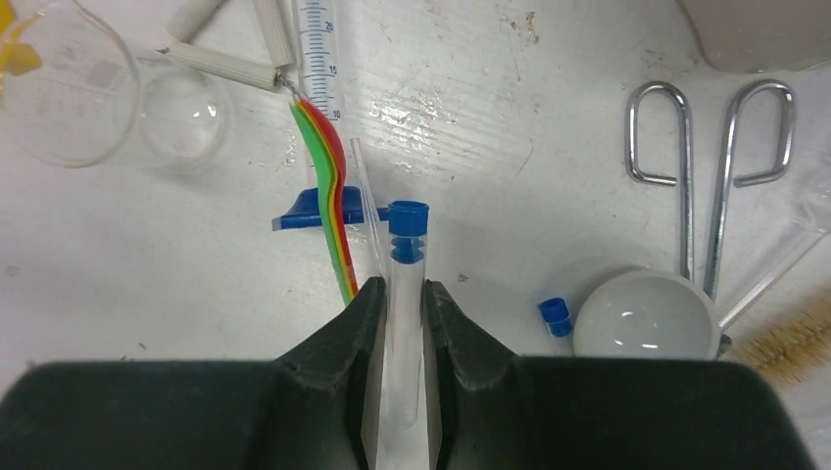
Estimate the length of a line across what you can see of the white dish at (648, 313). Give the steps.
Real span ~ 6.1 cm
Opposite edges: (580, 312), (715, 315)
Apparent span = sqrt((715 - 580)**2 + (315 - 312)**2) = 135 px
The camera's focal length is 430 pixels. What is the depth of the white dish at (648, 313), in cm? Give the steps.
Depth = focal length * real span / apparent span = 430 * 6.1 / 135 = 19.4 cm
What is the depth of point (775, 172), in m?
0.20
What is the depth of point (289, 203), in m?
0.22
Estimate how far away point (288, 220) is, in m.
0.19
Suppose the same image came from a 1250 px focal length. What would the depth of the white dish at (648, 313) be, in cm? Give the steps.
Depth = focal length * real span / apparent span = 1250 * 6.1 / 135 = 56.5 cm
